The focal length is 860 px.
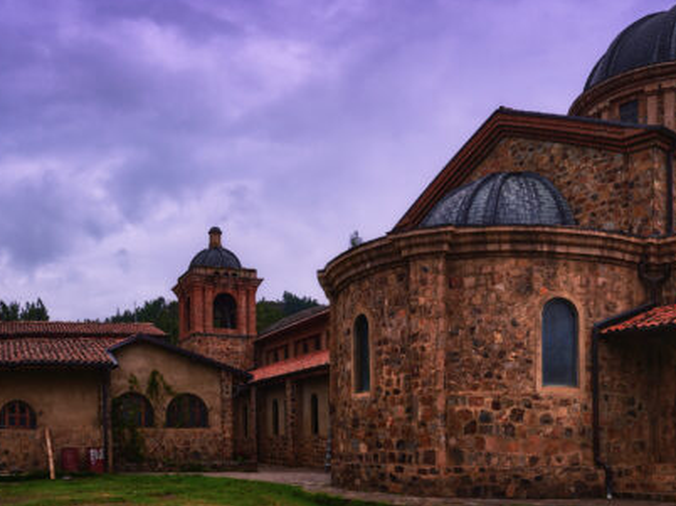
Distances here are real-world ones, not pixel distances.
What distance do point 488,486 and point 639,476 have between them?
263 centimetres

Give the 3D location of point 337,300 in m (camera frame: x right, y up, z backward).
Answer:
(0.00, -1.05, -19.25)

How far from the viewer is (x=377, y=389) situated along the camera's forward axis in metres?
16.6

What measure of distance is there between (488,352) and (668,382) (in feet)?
11.8

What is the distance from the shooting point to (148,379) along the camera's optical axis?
91.3 ft

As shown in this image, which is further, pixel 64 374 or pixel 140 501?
pixel 64 374

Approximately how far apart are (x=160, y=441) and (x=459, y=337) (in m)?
15.0

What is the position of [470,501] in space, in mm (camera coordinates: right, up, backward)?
(2171, -4099, -13954)

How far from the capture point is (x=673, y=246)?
51.9 ft

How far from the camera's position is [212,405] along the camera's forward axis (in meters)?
28.3

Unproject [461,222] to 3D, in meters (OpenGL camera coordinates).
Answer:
(2.50, 0.61, -17.26)

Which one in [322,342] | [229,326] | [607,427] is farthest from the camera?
[229,326]

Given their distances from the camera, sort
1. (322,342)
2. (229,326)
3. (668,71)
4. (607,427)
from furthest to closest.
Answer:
(229,326)
(322,342)
(668,71)
(607,427)

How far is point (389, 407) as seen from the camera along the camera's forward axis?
16187 mm

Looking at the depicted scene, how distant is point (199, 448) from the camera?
27.9 meters

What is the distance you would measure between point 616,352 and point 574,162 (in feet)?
16.3

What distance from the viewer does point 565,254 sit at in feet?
50.9

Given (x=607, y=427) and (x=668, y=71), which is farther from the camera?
(x=668, y=71)

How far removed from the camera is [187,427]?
2800 cm

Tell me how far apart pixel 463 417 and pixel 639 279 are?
444 cm

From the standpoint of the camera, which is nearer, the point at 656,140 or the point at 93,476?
the point at 656,140

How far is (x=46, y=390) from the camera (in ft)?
85.2

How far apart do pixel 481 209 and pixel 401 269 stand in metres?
2.23
